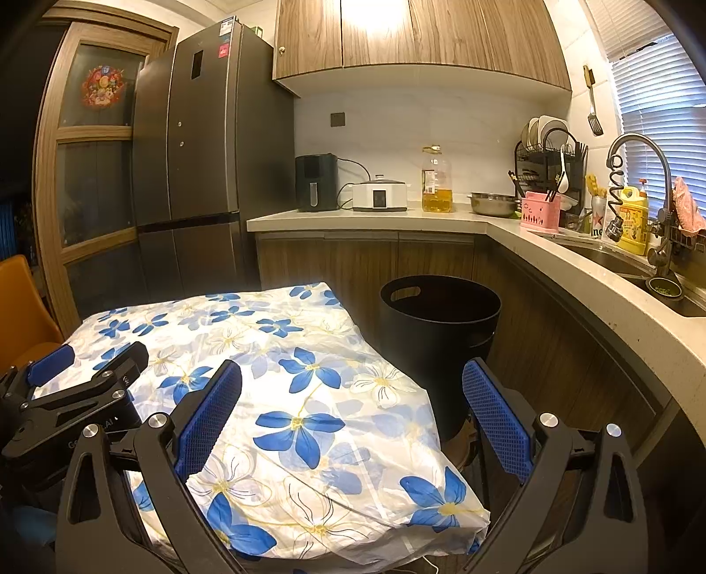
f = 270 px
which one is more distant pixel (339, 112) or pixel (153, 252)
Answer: Pixel (339, 112) is deeper.
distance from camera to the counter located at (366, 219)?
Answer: Its depth is about 1000 millimetres.
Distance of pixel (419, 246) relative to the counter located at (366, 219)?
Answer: I'd say 224 millimetres.
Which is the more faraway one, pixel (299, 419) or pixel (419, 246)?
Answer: Farther: pixel (419, 246)
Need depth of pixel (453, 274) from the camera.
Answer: Roughly 1015 millimetres.
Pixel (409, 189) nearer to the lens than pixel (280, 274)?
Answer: no
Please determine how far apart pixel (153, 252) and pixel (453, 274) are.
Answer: roughly 1432 millimetres
